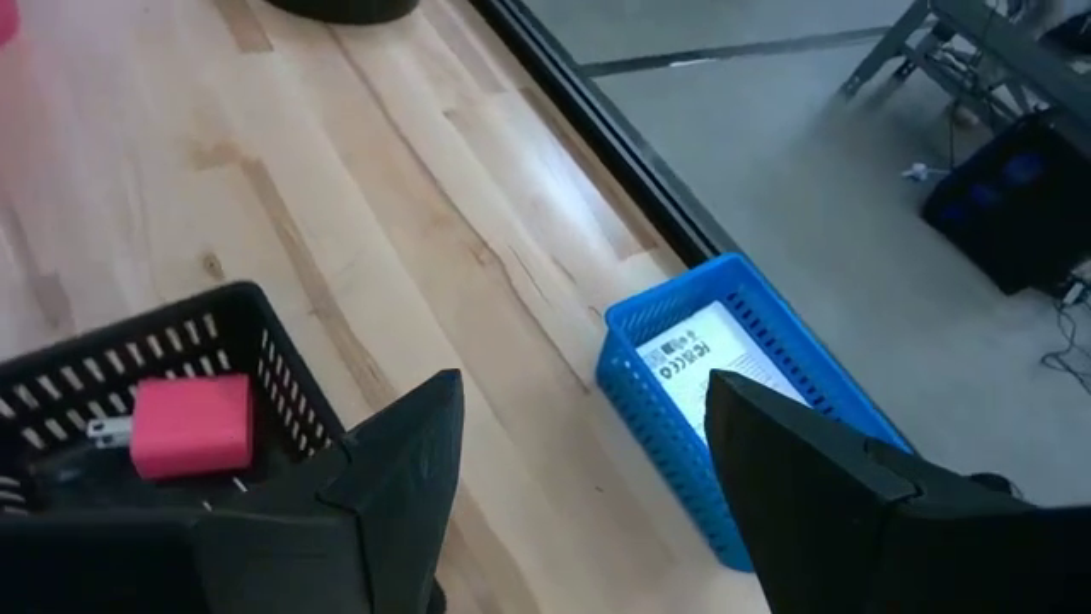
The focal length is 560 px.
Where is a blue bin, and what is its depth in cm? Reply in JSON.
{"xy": [725, 280], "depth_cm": 34.5}
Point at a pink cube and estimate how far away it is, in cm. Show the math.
Pixel: (191, 411)
Edge pixels: (188, 380), (193, 475)
Span in the image = sqrt((193 - 188)**2 + (475 - 380)**2) = 95 px
Real span ~ 3.9 cm
Distance = focal length * real span / span in the image = 560 * 3.9 / 95 = 23.0 cm
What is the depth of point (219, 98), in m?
0.354
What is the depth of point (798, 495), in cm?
8.1
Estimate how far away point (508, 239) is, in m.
0.366
